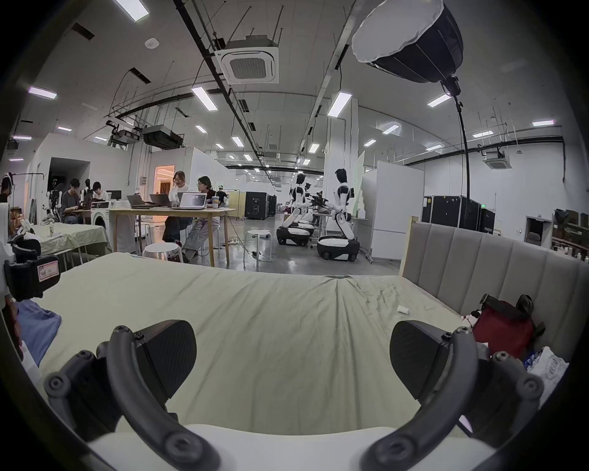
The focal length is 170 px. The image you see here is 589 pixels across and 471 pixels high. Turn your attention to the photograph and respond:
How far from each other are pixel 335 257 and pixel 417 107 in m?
6.214

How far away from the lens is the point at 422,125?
5022 millimetres

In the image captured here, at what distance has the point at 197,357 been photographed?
30.3 centimetres

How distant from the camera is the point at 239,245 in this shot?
3.358 m

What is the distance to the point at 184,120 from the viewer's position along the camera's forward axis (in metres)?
5.877

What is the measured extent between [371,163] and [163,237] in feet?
28.698

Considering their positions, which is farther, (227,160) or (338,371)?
(227,160)

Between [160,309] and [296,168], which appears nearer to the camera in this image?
[160,309]

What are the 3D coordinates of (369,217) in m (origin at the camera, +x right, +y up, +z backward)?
(1.369, 0.339, -3.004)

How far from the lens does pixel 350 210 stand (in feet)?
10.691

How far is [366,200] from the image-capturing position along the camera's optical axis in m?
3.221

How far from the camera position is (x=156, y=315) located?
15.77 inches

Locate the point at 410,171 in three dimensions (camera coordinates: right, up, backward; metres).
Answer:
(2.058, 1.141, -2.529)

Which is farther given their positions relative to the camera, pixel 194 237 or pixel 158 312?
pixel 194 237

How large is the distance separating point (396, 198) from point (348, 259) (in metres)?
1.356

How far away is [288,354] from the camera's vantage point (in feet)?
1.204

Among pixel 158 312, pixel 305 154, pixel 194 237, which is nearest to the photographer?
pixel 158 312

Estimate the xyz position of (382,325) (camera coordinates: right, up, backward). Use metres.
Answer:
(0.292, -0.298, -0.486)

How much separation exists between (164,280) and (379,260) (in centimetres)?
314.5

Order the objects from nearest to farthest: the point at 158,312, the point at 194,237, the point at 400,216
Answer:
the point at 158,312
the point at 194,237
the point at 400,216

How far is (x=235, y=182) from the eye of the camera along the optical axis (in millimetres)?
7808

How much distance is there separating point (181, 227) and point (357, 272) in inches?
104.36

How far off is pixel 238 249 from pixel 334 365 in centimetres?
297.9
